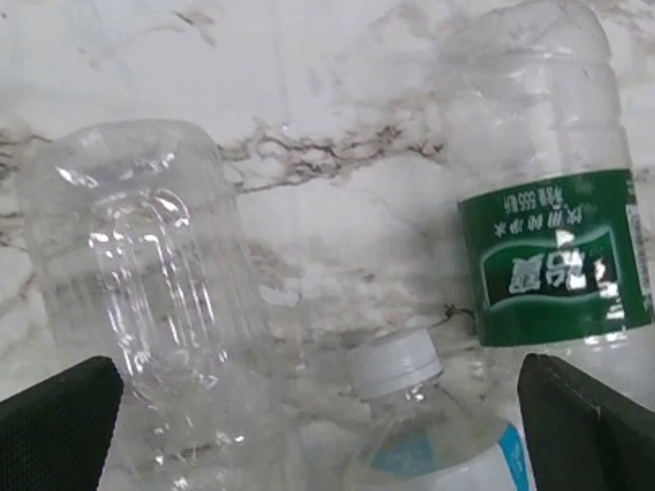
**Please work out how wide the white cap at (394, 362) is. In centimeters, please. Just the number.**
1.8

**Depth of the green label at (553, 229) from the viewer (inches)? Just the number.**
9.2

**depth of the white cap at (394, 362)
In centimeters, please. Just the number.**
23.1

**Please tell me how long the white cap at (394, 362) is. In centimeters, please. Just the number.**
3.0

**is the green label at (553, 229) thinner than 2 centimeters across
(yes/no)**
No

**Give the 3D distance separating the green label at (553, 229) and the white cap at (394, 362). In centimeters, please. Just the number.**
6.9

